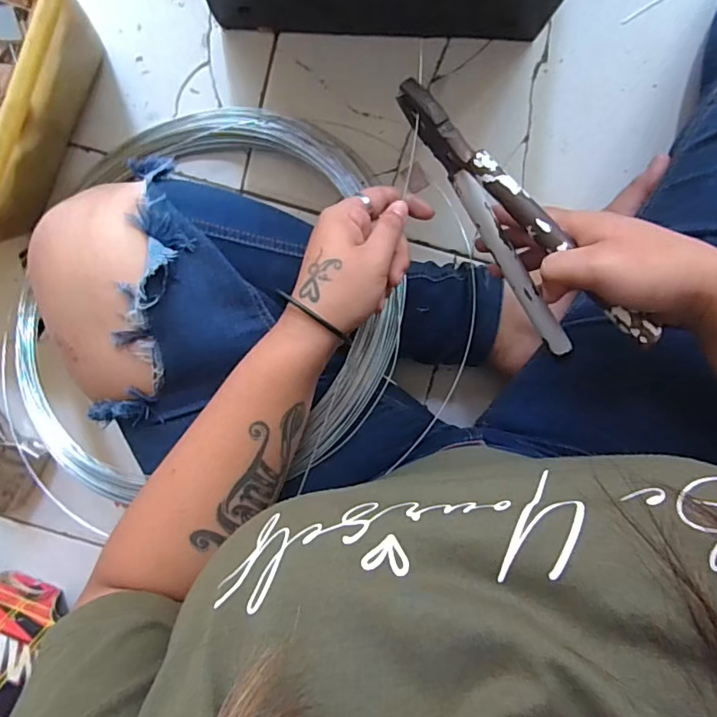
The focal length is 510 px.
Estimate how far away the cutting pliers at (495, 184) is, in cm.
32.8
